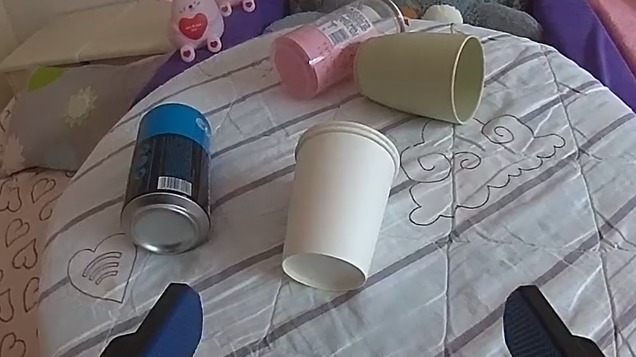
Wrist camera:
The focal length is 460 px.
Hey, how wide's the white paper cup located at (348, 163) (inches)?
2.3 inches
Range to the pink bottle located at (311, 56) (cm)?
41.7 centimetres
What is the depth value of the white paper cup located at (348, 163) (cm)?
29.3 centimetres
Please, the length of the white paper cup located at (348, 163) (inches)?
4.4 inches
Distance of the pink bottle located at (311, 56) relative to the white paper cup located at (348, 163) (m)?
0.164 metres
